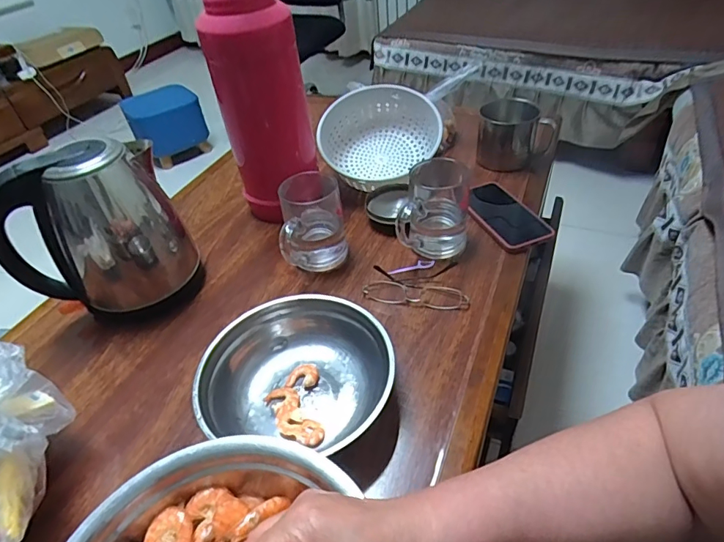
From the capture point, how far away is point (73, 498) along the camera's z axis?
1.466 feet

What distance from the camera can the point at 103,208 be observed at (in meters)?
0.553

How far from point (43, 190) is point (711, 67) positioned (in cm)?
167.0

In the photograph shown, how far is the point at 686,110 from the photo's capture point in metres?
1.192

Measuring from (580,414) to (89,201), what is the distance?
41.31 inches

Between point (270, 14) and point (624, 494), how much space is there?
0.626m

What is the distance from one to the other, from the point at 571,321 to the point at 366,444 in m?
0.851

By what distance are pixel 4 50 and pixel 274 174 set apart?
2121 mm

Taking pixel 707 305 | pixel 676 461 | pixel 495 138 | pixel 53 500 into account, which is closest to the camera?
pixel 676 461

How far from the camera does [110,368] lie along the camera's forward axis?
568mm

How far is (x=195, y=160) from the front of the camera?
195.2 centimetres

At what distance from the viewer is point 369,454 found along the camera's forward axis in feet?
1.531

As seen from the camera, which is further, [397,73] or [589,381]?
[397,73]

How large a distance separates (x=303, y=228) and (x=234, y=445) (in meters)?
0.300

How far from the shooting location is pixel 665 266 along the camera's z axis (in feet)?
3.264

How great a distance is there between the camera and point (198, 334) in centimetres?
59.4

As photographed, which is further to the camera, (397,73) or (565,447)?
(397,73)

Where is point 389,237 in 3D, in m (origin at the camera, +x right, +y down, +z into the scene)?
(0.041, -0.050, 0.695)

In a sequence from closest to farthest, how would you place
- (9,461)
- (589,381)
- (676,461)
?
(676,461) → (9,461) → (589,381)

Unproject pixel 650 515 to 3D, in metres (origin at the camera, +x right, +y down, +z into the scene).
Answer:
(0.188, 0.159, 0.302)

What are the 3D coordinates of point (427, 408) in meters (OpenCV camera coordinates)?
(0.069, 0.145, 0.488)

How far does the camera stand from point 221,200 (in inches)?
32.52

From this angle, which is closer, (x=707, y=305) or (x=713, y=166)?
(x=707, y=305)
